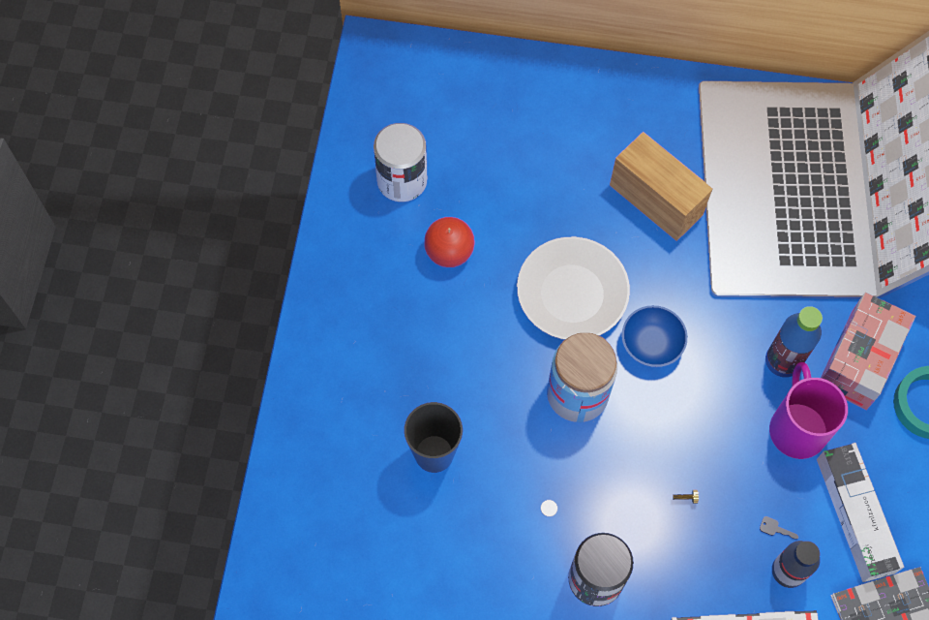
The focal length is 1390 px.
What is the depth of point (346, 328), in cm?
197.6
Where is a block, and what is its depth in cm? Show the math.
Pixel: (660, 186)
Opposite edges: (621, 153), (699, 218)
Apparent size = sqrt((699 - 621)^2 + (218 - 153)^2) = 102 px
Actual size ≈ 14.7 cm
Depth = focal length * actual size / apparent size = 1390 * 14.7 / 102 = 200.3 cm
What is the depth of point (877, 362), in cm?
189.0
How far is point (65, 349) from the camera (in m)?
2.67
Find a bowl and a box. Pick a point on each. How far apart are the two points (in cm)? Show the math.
Bowl: pixel (654, 336), depth ≈ 197.2 cm
Box: pixel (859, 512), depth ≈ 183.8 cm
Offset in the image plane ≈ 34.1 cm
Depth offset = 197.2 - 183.8 = 13.4 cm
Distance = sqrt(offset in the image plane^2 + depth offset^2) = sqrt(34.1^2 + 13.4^2) = 36.6 cm
